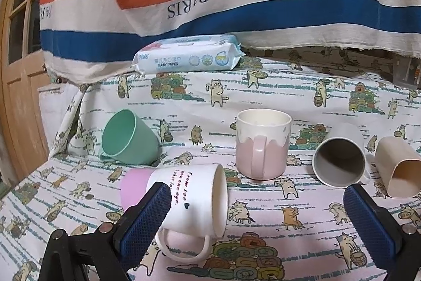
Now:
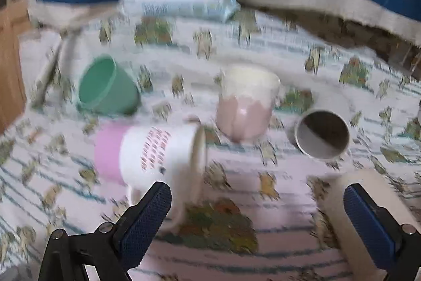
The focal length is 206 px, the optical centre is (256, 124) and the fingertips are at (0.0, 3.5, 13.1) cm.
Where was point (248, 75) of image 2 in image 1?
[260, 115]
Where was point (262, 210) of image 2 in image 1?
[287, 239]
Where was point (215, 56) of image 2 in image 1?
[228, 104]
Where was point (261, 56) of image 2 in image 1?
[271, 98]
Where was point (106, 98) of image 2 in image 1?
[129, 147]
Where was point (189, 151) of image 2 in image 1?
[211, 187]
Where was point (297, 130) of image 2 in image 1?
[314, 162]
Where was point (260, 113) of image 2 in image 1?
[276, 151]
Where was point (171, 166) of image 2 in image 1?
[194, 200]
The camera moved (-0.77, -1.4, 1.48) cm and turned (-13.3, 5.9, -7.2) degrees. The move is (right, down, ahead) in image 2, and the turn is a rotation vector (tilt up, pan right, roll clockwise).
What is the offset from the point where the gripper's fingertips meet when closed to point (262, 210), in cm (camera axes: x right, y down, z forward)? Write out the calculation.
Match in image 1: (287, 239)
Lens distortion: too large to triangulate
Depth ≈ 21.8 cm
Right of the camera ≈ 0.7 cm
Down from the camera ≈ 9.6 cm
From the fingertips = (right, down, depth) - fingertips = (0.7, 9.6, 21.8) - (0.0, 3.5, 13.1) = (0.7, 6.1, 8.7) cm
Would the fingertips close on that exact spot? no
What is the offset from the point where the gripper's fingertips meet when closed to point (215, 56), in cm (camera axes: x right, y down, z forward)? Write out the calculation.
Match in image 1: (228, 104)
Lens distortion: small
Corrected for the turn = (228, 104) rotated by (13.3, -5.9, 7.2) degrees = (210, 48)
Disparity in y = 48 - 56 = -8 px, too small to triangulate
Depth ≈ 33.1 cm
Right of the camera ≈ -6.9 cm
Down from the camera ≈ -11.5 cm
From the fingertips = (right, down, depth) - fingertips = (-6.9, -11.5, 33.1) - (0.0, 3.5, 13.1) = (-6.9, -15.0, 20.0) cm
Would the fingertips close on that exact spot? no
